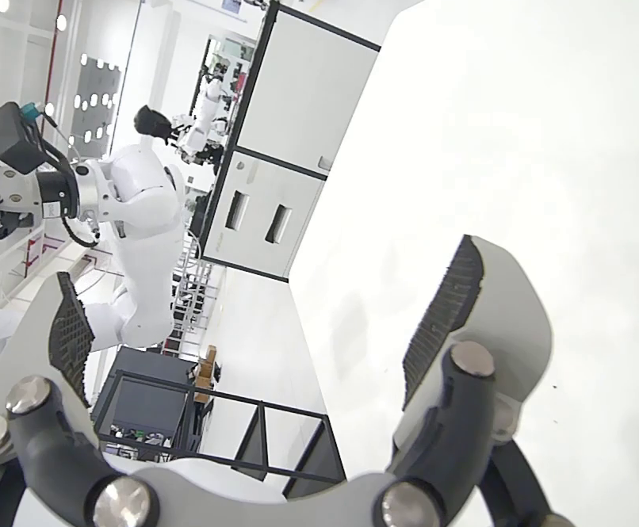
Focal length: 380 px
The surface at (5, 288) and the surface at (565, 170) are 7.205 meters apart.
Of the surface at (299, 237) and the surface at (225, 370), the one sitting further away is the surface at (225, 370).
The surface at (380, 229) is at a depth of 0.555 meters.
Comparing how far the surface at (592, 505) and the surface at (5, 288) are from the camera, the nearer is the surface at (592, 505).
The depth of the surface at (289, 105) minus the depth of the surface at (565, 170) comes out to 0.709 meters.
